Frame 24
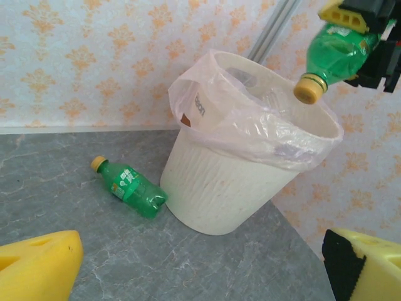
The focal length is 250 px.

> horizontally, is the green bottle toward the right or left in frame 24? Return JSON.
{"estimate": "left"}
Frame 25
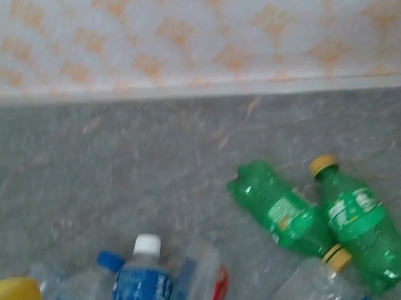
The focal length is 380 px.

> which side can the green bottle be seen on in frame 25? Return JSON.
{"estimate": "right"}
